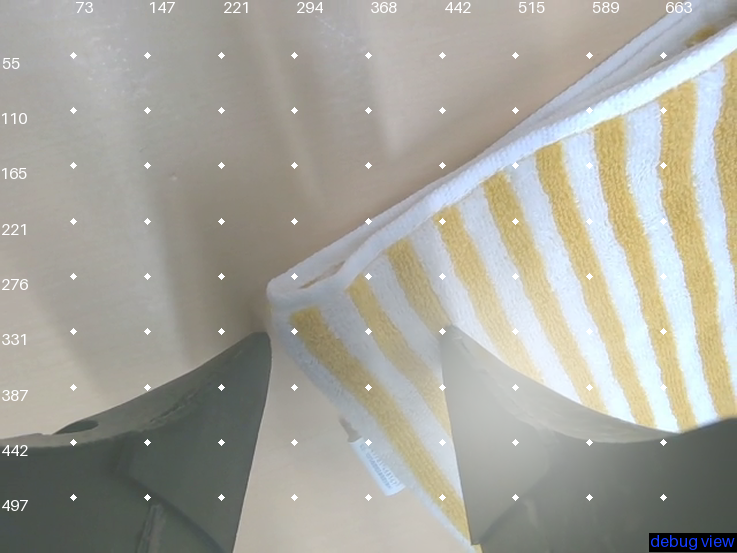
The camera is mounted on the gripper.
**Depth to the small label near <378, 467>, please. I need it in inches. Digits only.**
7.4

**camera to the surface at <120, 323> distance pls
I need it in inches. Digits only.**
5.5

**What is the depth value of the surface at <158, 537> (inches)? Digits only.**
2.8

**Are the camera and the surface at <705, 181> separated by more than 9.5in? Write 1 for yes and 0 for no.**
0

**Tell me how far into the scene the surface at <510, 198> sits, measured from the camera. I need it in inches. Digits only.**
5.6

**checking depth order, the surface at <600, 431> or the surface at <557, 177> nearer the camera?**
surface at <600, 431>

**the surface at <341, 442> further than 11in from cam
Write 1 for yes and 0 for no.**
0

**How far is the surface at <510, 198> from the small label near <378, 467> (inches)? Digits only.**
4.7

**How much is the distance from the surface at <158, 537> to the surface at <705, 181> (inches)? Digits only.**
7.3

